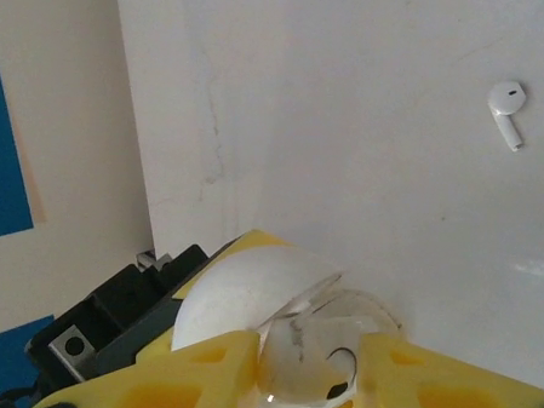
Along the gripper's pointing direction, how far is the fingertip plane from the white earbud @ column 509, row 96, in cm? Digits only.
14.8
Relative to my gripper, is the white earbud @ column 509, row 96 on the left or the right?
right
